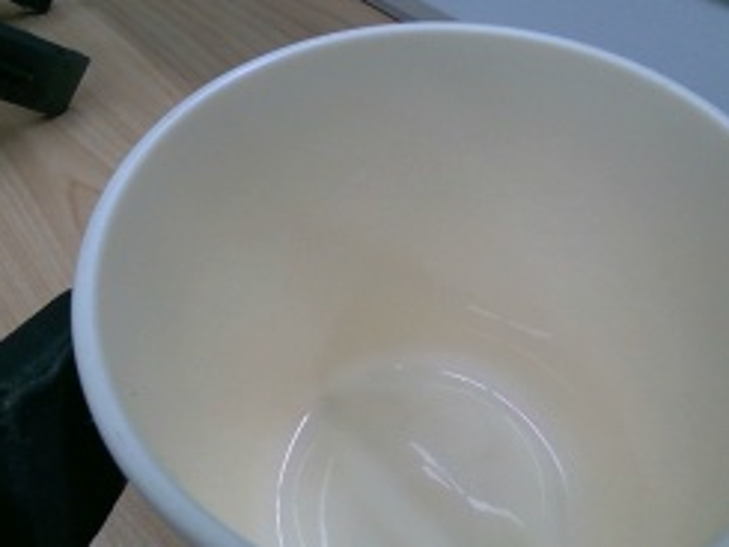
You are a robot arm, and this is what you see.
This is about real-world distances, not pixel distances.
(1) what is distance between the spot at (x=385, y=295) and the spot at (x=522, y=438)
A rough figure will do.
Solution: 4 centimetres.
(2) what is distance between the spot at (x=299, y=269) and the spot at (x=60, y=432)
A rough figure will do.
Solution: 5 centimetres.
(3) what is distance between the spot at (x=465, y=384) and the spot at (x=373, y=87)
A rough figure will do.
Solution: 7 centimetres.
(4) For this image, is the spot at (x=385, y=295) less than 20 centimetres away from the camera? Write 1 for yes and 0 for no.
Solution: 1
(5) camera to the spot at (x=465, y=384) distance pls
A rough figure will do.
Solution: 14 centimetres.
